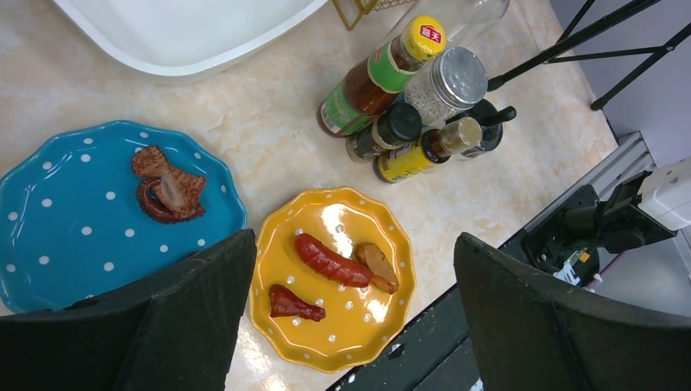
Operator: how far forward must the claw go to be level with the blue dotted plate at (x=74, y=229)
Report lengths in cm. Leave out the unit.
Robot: 9.2
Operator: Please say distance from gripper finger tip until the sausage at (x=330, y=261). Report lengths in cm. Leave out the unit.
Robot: 22.2
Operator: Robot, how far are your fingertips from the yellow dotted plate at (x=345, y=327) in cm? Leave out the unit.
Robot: 27.3
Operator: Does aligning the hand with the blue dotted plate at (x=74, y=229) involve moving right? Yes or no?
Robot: No
